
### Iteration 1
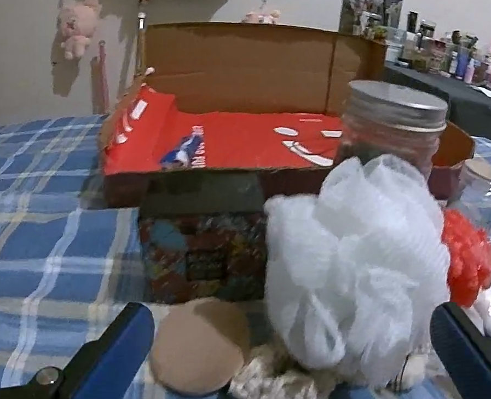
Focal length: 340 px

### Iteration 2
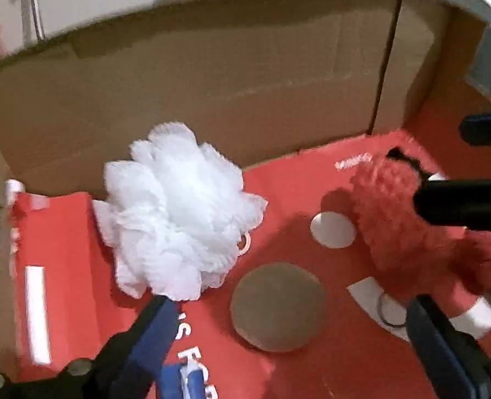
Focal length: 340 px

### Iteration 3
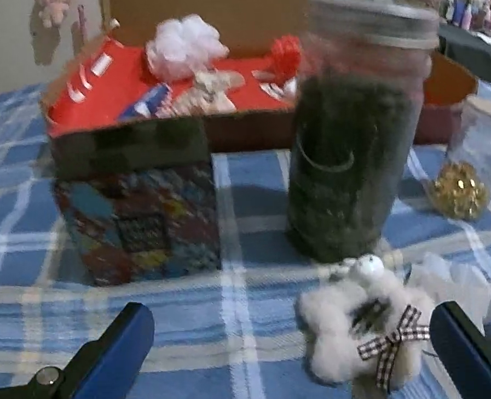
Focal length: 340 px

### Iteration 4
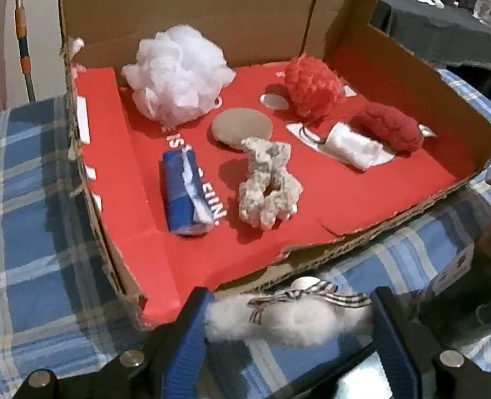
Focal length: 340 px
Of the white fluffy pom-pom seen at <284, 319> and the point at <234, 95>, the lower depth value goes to the white fluffy pom-pom seen at <284, 319>.
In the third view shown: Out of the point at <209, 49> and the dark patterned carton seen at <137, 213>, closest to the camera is the dark patterned carton seen at <137, 213>.
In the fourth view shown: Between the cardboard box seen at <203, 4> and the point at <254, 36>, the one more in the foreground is the cardboard box seen at <203, 4>.
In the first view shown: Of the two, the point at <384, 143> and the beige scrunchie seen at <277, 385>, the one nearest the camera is the beige scrunchie seen at <277, 385>.
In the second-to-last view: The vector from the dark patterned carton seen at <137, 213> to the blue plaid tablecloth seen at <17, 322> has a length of 0.09 meters.
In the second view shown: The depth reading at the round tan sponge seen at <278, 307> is 0.18 meters.
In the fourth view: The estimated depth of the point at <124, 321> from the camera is 0.18 meters.
